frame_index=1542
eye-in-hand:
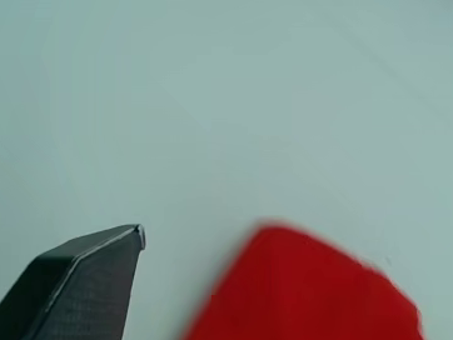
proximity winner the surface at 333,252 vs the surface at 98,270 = The surface at 98,270.
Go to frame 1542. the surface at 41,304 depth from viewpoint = 66 millimeters.
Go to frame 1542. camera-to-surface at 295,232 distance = 189 millimeters.
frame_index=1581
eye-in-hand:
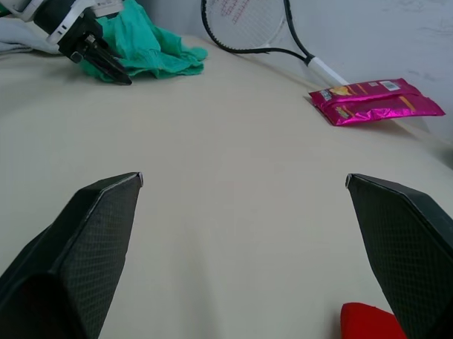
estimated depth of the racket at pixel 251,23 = 782 millimeters.
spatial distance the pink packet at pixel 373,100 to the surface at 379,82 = 86 millimeters.
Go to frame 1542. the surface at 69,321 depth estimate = 70 millimeters.
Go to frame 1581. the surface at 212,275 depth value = 187 millimeters.
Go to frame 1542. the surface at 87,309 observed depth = 76 millimeters.
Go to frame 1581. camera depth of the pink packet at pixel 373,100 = 560 millimeters.
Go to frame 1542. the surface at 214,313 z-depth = 154 millimeters.
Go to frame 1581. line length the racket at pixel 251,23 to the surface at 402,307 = 834 millimeters.
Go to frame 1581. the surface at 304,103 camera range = 574 millimeters.
